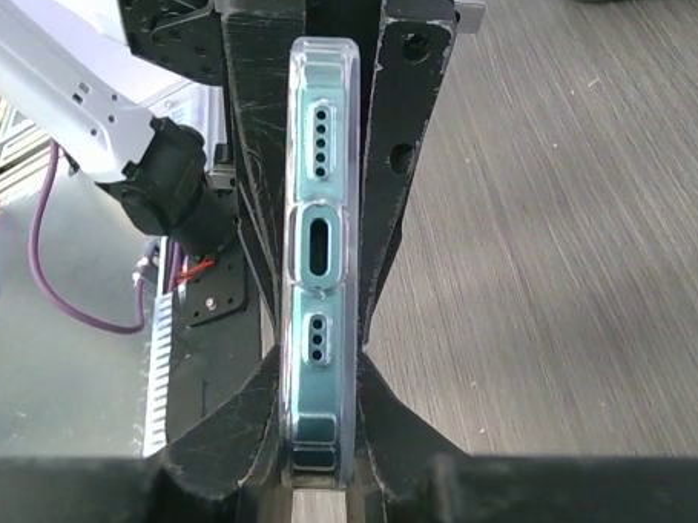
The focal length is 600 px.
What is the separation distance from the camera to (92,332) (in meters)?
0.642

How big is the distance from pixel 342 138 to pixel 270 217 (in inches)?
3.30

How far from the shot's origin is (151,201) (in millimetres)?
506

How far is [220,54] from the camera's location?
0.279 metres

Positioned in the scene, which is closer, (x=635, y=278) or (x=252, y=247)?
(x=252, y=247)

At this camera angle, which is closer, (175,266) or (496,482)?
(496,482)

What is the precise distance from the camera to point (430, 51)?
0.558ft

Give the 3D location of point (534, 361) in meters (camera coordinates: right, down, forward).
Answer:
(0.126, 0.068, 0.410)

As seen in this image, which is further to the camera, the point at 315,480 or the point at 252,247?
the point at 252,247

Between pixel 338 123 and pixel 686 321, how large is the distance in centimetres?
35.2

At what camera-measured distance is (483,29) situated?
60.2 centimetres

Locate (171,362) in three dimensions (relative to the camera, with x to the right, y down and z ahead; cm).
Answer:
(-17.0, 9.7, 56.3)

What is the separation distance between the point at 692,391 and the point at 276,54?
12.75 inches

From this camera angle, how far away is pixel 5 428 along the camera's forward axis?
627 millimetres

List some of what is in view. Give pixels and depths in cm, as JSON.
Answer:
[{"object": "phone case", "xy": [322, 324], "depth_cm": 10.0}]

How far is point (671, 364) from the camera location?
37.1cm

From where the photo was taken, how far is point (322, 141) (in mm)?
106

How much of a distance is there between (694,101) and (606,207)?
106mm
